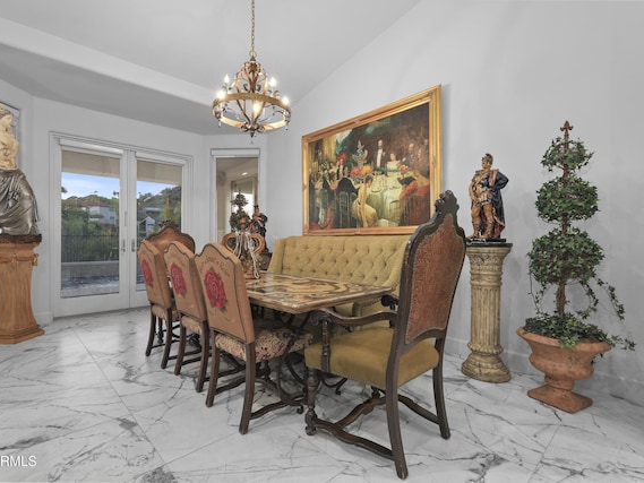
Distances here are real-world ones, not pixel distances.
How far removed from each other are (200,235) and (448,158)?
4448 mm

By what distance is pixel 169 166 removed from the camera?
5.79 metres

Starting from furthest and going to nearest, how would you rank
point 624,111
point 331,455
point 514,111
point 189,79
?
point 189,79 → point 514,111 → point 624,111 → point 331,455

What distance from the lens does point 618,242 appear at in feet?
7.93

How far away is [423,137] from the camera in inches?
137

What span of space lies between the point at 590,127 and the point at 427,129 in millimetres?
1347

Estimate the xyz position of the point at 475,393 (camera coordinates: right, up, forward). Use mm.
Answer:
(1135, -1119, 2452)

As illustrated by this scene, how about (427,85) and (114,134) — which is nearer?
(427,85)

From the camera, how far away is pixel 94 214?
5.05m

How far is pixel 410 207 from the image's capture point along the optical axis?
3.59m

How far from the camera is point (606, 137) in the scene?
2.46m

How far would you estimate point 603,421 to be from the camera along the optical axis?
2069 millimetres

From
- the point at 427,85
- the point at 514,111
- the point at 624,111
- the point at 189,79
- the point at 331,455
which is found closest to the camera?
the point at 331,455

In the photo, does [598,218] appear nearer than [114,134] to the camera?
Yes

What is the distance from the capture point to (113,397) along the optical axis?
2.34 meters

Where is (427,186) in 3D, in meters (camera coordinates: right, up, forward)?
(1.09, 0.58, 3.45)

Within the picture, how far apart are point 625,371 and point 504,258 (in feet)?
3.60

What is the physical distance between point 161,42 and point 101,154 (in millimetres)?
2252

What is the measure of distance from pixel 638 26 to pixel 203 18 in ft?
12.3

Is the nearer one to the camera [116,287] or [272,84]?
[272,84]

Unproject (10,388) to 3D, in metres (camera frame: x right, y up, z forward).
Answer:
(-2.35, -1.11, 2.46)

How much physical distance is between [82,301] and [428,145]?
17.3ft

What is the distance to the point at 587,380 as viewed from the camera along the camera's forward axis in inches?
100
